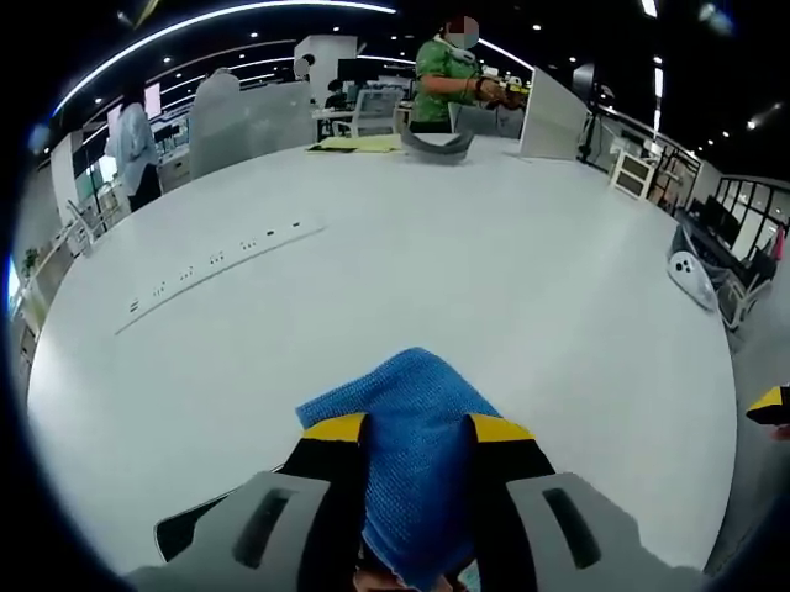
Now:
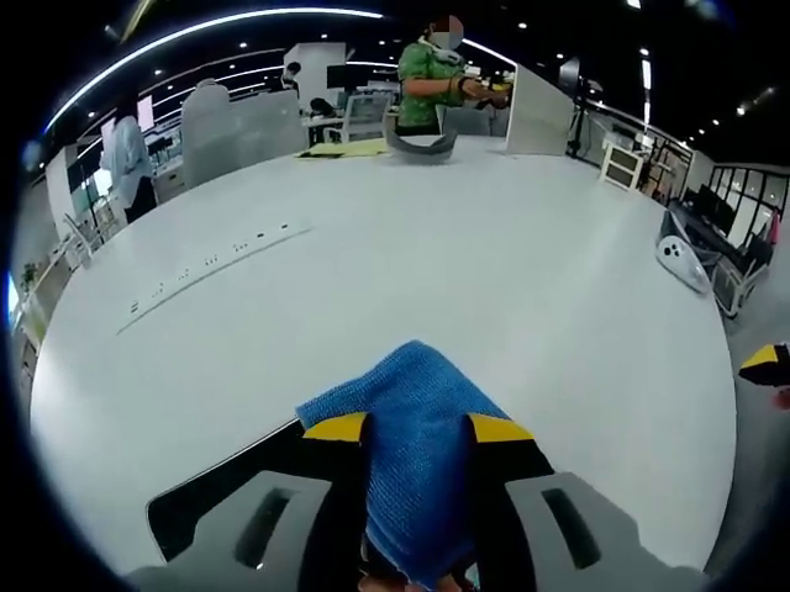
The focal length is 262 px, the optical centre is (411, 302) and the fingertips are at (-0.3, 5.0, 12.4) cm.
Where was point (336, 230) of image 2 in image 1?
[350, 231]
